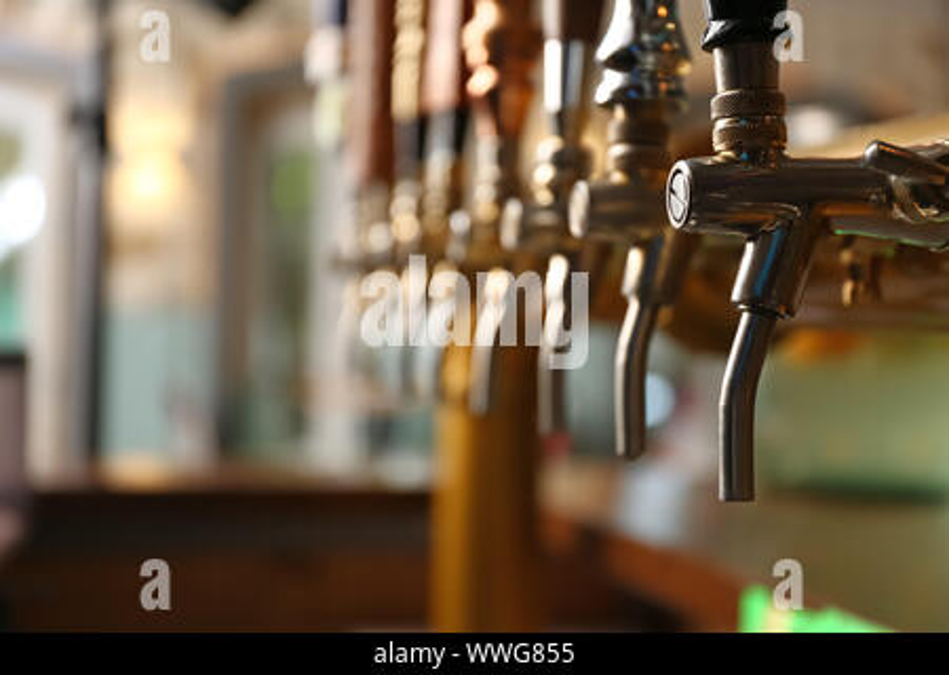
Please tell me how long the round tap badge seen at 678,197 is. -> 0.9 inches
Estimate the distance from the camera to the round tap badge seen at 678,197. -> 27.5 inches
